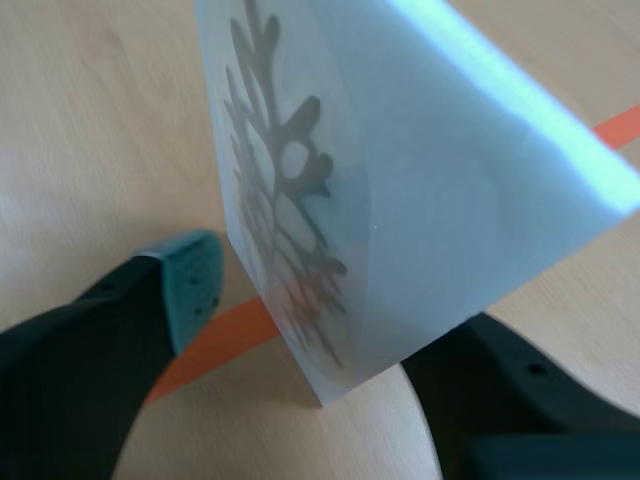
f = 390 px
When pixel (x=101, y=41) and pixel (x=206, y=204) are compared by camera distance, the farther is pixel (x=101, y=41).
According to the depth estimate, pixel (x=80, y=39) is 25.4cm from the camera.
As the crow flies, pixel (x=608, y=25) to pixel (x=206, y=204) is 35.2cm.
